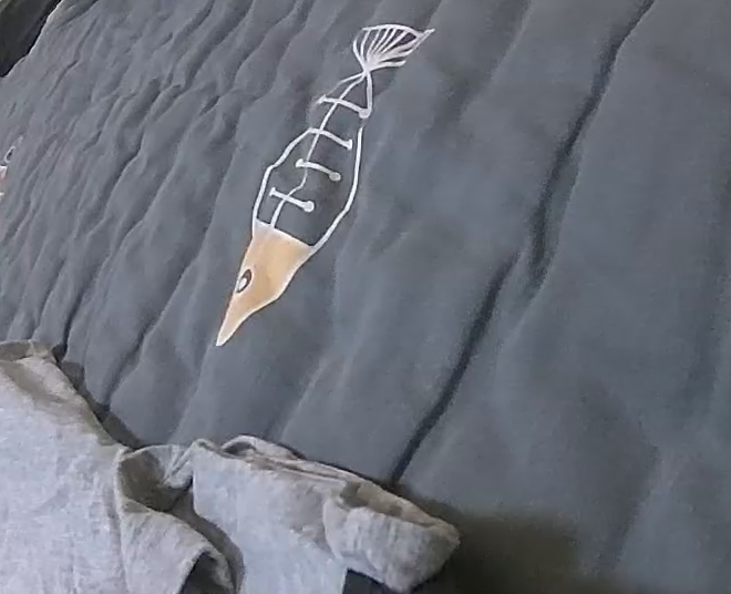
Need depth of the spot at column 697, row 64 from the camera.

18.6cm

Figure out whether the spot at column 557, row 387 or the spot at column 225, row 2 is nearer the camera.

the spot at column 557, row 387

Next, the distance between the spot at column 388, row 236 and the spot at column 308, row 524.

9.9cm

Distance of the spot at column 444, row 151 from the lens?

24.4cm

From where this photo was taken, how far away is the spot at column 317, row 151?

30.2cm

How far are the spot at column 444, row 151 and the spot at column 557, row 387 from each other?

9.4cm

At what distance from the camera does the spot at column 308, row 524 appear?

17.5cm

